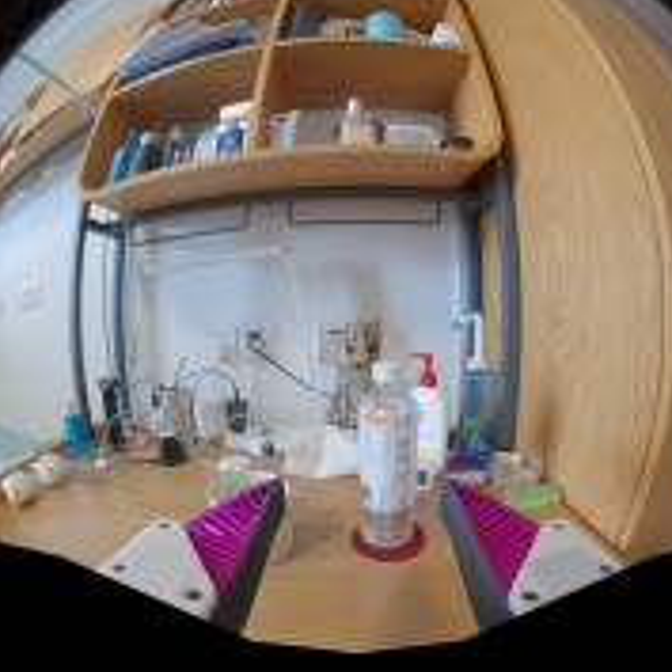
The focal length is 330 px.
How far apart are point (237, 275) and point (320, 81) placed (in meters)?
0.486

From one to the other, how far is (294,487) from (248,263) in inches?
19.02

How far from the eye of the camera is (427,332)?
27.91 inches

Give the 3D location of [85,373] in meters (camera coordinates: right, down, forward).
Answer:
(-0.539, 0.072, 0.550)

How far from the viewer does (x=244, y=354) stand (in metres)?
0.721

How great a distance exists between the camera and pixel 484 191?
0.540m

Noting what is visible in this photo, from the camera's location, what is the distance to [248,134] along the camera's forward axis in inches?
17.46

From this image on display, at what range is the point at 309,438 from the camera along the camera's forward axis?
509 mm

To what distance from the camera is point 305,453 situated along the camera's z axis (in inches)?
19.63

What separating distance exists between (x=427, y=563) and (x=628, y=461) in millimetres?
247

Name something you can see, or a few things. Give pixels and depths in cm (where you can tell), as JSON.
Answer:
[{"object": "wooden desk", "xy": [313, 582], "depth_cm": 25.7}, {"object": "red cap", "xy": [427, 377], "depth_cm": 49.4}, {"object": "clear plastic bottle", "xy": [389, 453]}]

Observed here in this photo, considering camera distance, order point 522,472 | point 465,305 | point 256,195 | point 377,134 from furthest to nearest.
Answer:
1. point 465,305
2. point 256,195
3. point 377,134
4. point 522,472

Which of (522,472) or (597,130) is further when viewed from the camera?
(522,472)

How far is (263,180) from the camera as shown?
1.770 ft

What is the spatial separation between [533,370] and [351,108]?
1.703 feet

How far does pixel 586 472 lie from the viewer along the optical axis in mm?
298

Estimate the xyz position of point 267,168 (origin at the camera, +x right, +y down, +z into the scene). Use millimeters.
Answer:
(-116, -276, 492)

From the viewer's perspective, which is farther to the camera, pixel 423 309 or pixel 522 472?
pixel 423 309
